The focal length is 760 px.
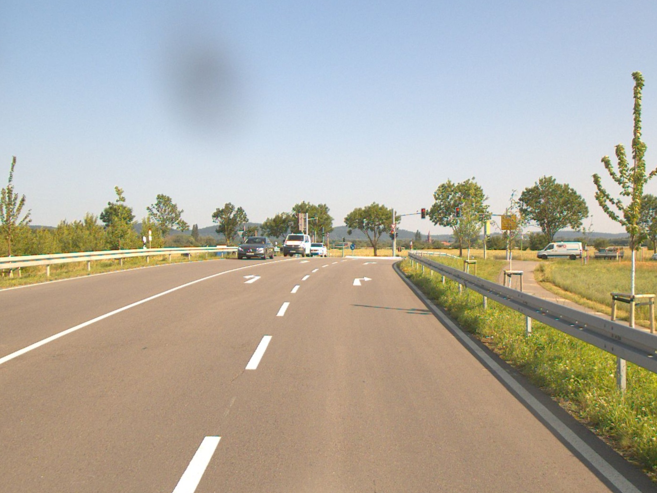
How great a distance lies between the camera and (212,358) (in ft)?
31.4

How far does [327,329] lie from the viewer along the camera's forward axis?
12842mm

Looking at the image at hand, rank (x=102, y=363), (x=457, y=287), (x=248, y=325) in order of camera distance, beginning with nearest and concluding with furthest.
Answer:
(x=102, y=363)
(x=248, y=325)
(x=457, y=287)

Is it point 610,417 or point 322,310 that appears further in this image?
point 322,310

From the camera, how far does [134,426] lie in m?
6.17

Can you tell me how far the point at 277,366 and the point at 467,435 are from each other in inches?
137

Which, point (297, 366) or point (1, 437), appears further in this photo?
point (297, 366)

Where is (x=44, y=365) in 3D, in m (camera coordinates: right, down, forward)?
(-3.27, 1.30, 8.89)

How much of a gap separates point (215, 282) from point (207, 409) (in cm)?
1762

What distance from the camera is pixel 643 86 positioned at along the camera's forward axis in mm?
14741

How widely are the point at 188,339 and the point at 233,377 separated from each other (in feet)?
10.1

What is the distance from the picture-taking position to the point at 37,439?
229 inches

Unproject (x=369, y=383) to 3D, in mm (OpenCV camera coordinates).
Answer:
(435, 1386, 8101)

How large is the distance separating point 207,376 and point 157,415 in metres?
1.86

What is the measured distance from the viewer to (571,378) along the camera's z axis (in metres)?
7.95

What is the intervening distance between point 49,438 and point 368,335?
6.99 meters

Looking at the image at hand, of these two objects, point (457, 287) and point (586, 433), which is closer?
point (586, 433)

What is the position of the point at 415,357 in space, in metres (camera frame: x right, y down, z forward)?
(1.14, 1.39, 9.99)

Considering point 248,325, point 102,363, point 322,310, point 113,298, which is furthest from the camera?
point 113,298

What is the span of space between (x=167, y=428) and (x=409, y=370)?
360cm

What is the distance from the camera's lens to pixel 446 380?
834 centimetres

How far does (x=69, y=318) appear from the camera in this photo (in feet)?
45.3

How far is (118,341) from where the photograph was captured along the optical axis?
11083 millimetres
